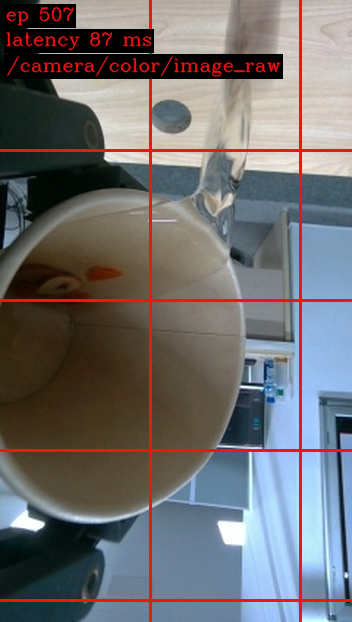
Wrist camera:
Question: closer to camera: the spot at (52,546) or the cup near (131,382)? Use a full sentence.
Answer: Looking at the spot at (52,546) and the cup near (131,382), the camera sits closer to the spot at (52,546).

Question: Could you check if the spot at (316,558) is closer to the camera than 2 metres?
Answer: Yep.

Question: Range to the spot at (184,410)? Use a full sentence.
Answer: The depth of the spot at (184,410) is 0.102 metres.

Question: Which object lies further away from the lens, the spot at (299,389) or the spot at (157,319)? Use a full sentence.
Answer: Ranking the spot at (299,389) and the spot at (157,319) by depth, the farther comes out as the spot at (299,389).

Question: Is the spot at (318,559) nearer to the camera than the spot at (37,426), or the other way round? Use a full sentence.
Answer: Between the spot at (37,426) and the spot at (318,559), the one that comes first in depth is the spot at (37,426).

